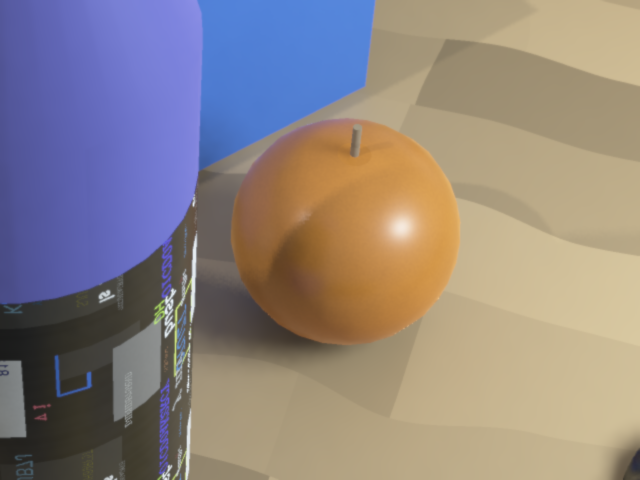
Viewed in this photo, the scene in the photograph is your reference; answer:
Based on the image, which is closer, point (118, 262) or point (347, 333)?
point (118, 262)

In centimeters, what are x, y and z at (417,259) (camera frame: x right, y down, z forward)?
(2.7, 0.5, 50.2)

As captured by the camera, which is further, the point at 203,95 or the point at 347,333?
the point at 203,95

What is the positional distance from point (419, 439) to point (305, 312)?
0.161 ft

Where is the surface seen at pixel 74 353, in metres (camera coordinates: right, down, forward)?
(-0.048, 0.022, 0.355)

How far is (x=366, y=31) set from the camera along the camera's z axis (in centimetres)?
59.9

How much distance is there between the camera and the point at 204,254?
0.559m

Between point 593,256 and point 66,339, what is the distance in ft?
0.846

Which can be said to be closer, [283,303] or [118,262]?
[118,262]

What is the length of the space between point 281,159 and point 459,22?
16.0 cm

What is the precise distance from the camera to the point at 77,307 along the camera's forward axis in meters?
0.346

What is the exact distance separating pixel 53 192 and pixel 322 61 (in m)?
0.279

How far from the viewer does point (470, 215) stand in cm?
57.9

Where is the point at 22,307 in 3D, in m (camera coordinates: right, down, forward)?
(-0.056, 0.013, 0.341)

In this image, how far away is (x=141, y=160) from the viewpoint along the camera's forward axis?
1.084 feet

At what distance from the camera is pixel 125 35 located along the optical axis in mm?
317

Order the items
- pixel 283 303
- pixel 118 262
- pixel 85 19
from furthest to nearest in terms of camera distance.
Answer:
pixel 283 303
pixel 118 262
pixel 85 19

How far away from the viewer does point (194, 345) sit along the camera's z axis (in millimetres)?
533

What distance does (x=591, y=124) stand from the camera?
614 millimetres

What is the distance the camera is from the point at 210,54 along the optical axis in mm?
551

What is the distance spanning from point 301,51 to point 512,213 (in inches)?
3.34

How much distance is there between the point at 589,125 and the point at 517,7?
6.5cm

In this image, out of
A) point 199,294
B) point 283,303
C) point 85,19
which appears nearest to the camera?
point 85,19
